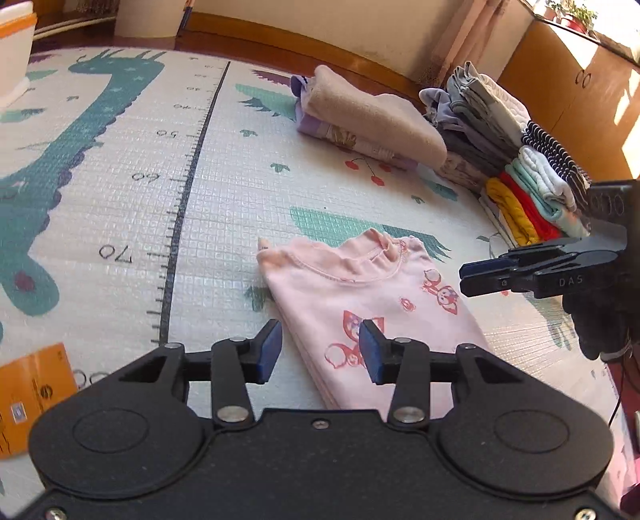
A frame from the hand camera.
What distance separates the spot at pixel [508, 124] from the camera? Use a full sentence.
The spot at pixel [508, 124] has a depth from the camera of 47.7 cm.
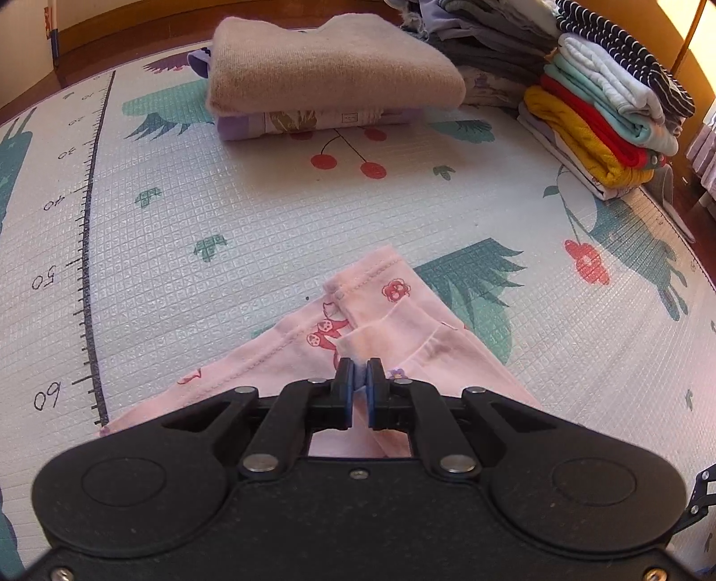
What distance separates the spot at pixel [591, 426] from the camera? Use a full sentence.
The spot at pixel [591, 426] has a depth from the camera of 18.4 cm.
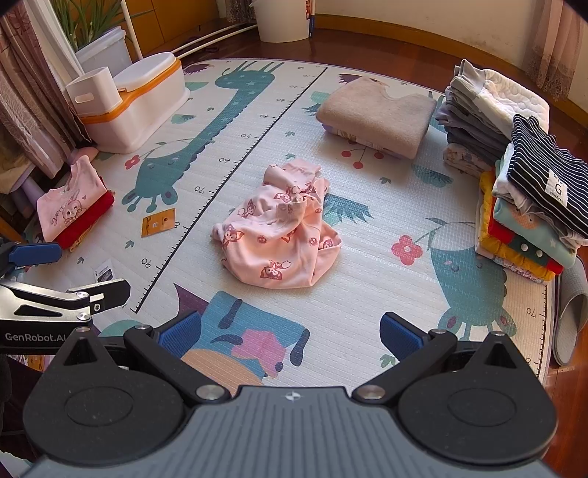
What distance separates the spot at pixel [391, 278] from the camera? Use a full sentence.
The spot at pixel [391, 278] has a depth from the camera of 44.7 cm.
